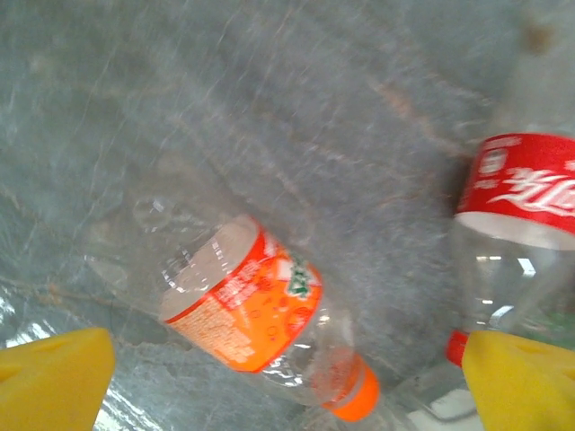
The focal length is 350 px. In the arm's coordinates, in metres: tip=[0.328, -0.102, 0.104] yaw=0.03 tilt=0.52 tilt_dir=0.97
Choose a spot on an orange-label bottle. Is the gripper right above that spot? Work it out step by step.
Orange-label bottle: pixel (257, 311)
Where the gripper would land: (253, 304)
Offset right in the picture ≈ 0.002 m
Offset up in the picture ≈ -0.003 m
Picture right, in the arm's axes = (cos(yaw), sin(yaw)) = (cos(0.03), sin(0.03)) = (1.000, 0.030)
Picture up, in the arm's axes = (-sin(yaw), cos(yaw)) = (-0.030, 1.000)
Move = offset right × picture right + offset up × picture up = 0.002 × (1.000, 0.030) + (-0.003) × (-0.030, 1.000) = (0.002, -0.003) m
New position = tip + move = (0.328, -0.102) + (0.002, -0.003) = (0.330, -0.105) m
Length of the move = √(0.002² + (-0.003)²) = 0.004 m
Lined up (within 0.02 m)? 0.004 < 0.02, so yes
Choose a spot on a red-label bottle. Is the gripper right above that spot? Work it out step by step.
Red-label bottle: pixel (517, 193)
Where the gripper would land: (253, 304)
Offset right in the picture ≈ 0.135 m
Offset up in the picture ≈ 0.041 m
Picture right, in the arm's axes = (cos(yaw), sin(yaw)) = (cos(0.03), sin(0.03)) = (1.000, 0.030)
Picture up, in the arm's axes = (-sin(yaw), cos(yaw)) = (-0.030, 1.000)
Move = offset right × picture right + offset up × picture up = 0.135 × (1.000, 0.030) + 0.041 × (-0.030, 1.000) = (0.134, 0.045) m
New position = tip + move = (0.328, -0.102) + (0.134, 0.045) = (0.462, -0.057) m
Length of the move = √(0.134² + 0.045²) = 0.141 m
Lined up (within 0.02 m)? 0.141 ≥ 0.02, so no
